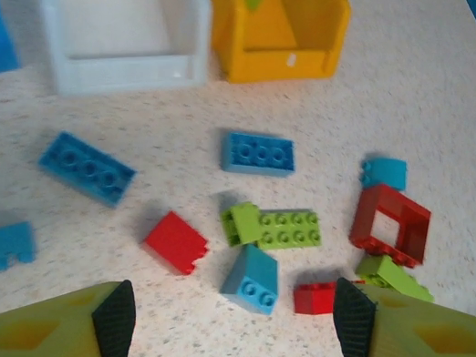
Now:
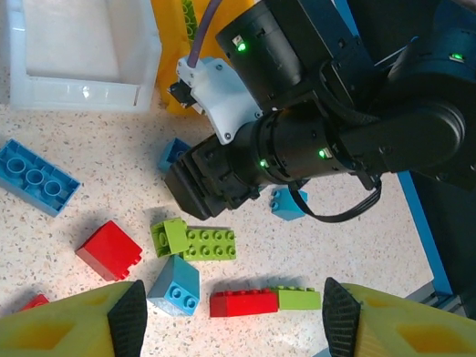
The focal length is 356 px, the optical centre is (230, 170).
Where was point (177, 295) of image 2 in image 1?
[250, 292]
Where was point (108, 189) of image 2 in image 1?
[169, 175]
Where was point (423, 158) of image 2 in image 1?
moved
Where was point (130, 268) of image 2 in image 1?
[196, 261]
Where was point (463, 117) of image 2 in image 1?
moved
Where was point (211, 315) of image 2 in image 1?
[295, 311]
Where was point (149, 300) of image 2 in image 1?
[222, 295]
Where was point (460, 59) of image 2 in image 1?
moved
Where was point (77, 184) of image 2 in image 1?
[134, 172]
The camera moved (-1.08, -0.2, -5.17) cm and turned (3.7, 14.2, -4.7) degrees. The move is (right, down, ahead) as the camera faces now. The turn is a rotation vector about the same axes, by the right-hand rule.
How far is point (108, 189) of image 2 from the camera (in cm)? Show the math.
Same point in image 1: (169, 175)
Lens distortion: small
Corrected for the turn = (169, 175) rotated by (-3.7, -14.2, 4.7) degrees = (71, 190)
Disparity in x = 71 - 108 = -37 px
Pixels from centre = 71 - 230 = -159 px
Depth = (focal length × move right - pixels from centre × move ahead) / disparity = (356 × (-1.08) - (-159) × (-5.17)) / (-37) = (-384.48 - 822.03) / (-37) = -1206.51 / (-37) = 32.6 cm
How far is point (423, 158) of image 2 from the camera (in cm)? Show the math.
Same point in image 1: it moved, so can't triangulate
Estimated depth ≈ 17.9 cm
